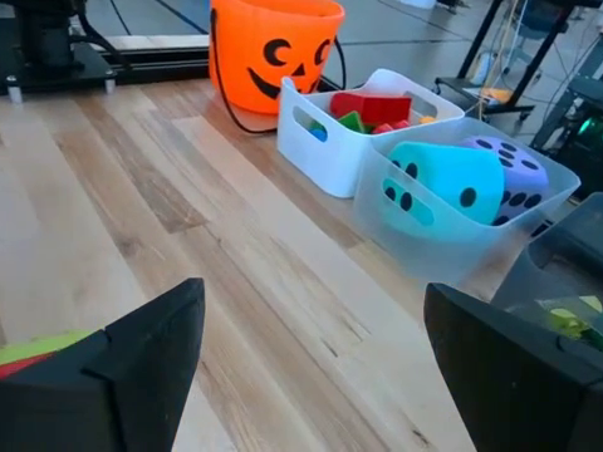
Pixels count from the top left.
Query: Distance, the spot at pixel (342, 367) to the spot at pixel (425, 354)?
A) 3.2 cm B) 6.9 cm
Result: B
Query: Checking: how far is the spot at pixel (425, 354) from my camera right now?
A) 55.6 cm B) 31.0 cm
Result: B
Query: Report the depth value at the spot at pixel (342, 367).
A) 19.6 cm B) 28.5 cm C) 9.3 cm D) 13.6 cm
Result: B
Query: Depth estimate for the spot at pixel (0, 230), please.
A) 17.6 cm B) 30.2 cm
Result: B
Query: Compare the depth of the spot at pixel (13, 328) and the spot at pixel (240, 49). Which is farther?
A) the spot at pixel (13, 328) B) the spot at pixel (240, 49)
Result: B
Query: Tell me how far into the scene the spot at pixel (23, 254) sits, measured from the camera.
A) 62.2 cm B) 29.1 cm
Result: B
